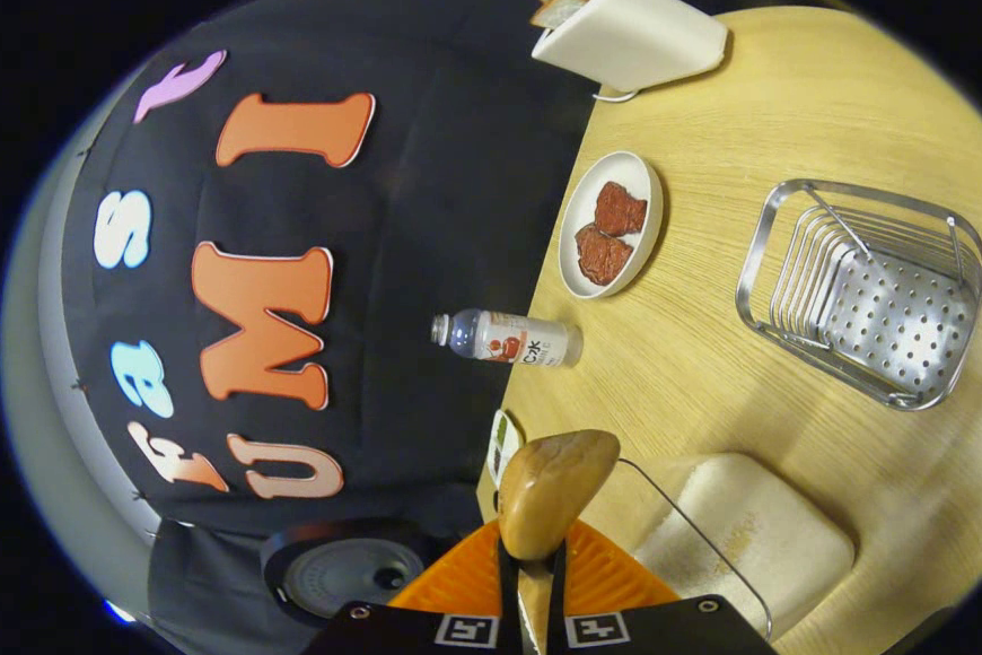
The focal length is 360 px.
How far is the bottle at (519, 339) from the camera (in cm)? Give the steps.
Actual size ≈ 18.8 cm
Edges: (431, 327), (581, 348)
Size in pixels = √((581 − 431)² + (348 − 327)²) = 151 px
Depth = focal length × actual size ÷ size in pixels = 360 × 18.8 ÷ 151 = 44.8 cm
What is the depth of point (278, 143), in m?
0.395
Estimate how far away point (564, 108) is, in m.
0.499
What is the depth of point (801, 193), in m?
0.175
